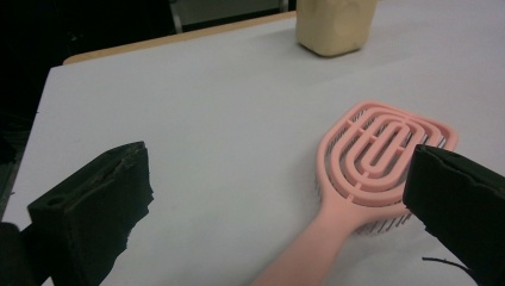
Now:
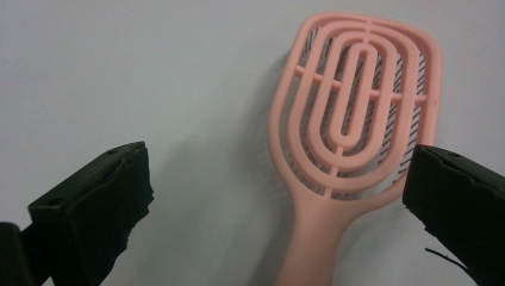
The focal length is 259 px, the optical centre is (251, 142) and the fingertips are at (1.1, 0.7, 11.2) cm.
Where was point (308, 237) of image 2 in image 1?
[323, 226]
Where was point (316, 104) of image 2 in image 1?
[355, 143]
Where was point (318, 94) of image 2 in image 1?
[358, 139]
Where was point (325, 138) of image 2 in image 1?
[357, 165]
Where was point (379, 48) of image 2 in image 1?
[411, 127]
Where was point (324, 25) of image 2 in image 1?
[371, 107]
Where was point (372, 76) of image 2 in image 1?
[401, 140]
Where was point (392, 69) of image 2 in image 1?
[417, 138]
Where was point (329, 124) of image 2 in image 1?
[361, 158]
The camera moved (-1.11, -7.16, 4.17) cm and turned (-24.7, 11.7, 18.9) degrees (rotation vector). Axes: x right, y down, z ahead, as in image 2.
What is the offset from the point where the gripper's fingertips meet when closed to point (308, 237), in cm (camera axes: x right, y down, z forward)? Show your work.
Match in image 1: (323, 226)
Lens distortion: small
Without the rotation = (323, 226) rotated by (24.7, -11.7, -18.9) degrees = (271, 95)
Parallax in y = 95 − 237 = -142 px
Pixels from centre = 95 − 142 = -47 px
Depth = (focal length × move down − pixels from centre × move ahead) / parallax = (259 × (-7.16) − (-47) × 4.17) / (-142) = (-1854.44 − (-195.99)) / (-142) = -1658.45 / (-142) = 11.7 cm
Right of the camera = (x − centre x) × depth / focal length = (308 − 251) × 11.7 / 259 = 2.6 cm
Down from the camera = (y − centre y) × depth / focal length = (237 − 142) × 11.7 / 259 = 4.3 cm
Offset = (right, down, depth) − fingertips = (2.6, 4.3, 11.7) − (1.1, 0.7, 11.2) = (1.5, 3.6, 0.5) cm
Would closing now pinch that exact spot? no
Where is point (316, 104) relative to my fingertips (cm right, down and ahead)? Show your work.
Match in image 1: (355, 143)
Lens distortion: small
Without the rotation = (355, 143) rotated by (24.7, -11.7, -18.9) degrees = (282, 1)
Parallax in y = 1 − 104 = -103 px
Pixels from centre = 1 − 142 = -141 px
Depth = (focal length × move down − pixels from centre × move ahead) / parallax = (259 × (-7.16) − (-141) × 4.17) / (-103) = (-1854.44 − (-587.97)) / (-103) = -1266.47 / (-103) = 12.3 cm
Right of the camera = (x − centre x) × depth / focal length = (316 − 251) × 12.3 / 259 = 3.1 cm
Down from the camera = (y − centre y) × depth / focal length = (104 − 142) × 12.3 / 259 = -1.8 cm
Offset = (right, down, depth) − fingertips = (3.1, -1.8, 12.3) − (1.1, 0.7, 11.2) = (2.0, -2.5, 1.1) cm
Would closing now pinch that exact spot? no
